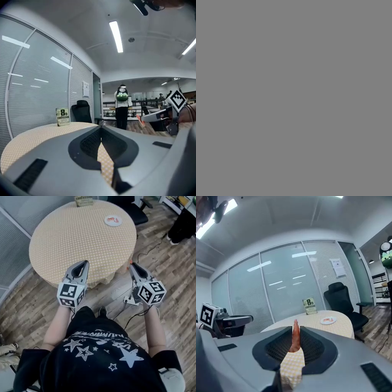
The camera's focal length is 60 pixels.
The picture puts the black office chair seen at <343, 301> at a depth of 1.0 m.
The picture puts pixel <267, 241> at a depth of 1.4 m.
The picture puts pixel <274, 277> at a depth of 1.3 m.
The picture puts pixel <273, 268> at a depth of 1.3 m.
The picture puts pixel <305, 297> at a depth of 1.3 m.
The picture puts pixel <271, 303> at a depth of 1.2 m.
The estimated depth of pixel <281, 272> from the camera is 1.3 m.
